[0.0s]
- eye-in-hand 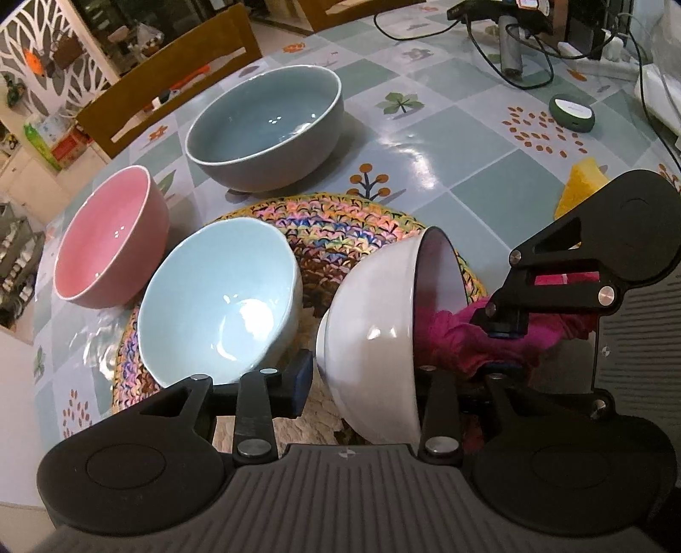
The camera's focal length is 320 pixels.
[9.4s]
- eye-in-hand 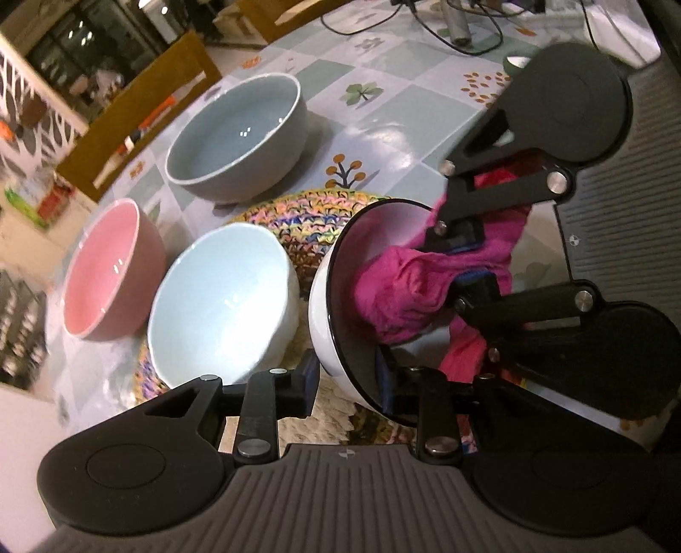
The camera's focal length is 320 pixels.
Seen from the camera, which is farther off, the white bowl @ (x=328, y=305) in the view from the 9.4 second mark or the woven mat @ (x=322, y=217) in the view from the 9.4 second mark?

the woven mat

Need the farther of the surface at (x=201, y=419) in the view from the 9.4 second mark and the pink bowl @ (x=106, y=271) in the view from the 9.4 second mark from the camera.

the pink bowl @ (x=106, y=271) in the view from the 9.4 second mark

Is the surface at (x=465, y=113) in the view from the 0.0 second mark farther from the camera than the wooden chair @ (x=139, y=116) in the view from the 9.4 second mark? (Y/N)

N

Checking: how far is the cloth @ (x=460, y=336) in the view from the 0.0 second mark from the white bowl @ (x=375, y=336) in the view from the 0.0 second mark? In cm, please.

5.1 centimetres

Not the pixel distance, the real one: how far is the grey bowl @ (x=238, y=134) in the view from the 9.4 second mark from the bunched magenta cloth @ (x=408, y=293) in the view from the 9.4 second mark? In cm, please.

30.2 centimetres

